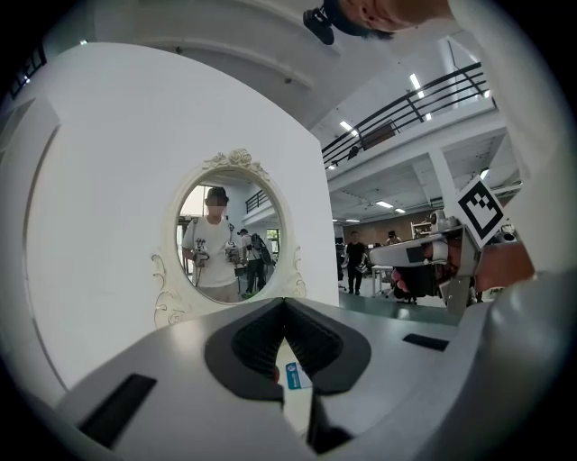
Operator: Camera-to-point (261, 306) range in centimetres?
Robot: 8.7 centimeters
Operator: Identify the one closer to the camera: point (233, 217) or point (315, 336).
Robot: point (315, 336)
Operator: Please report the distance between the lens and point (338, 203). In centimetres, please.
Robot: 420.2 centimeters
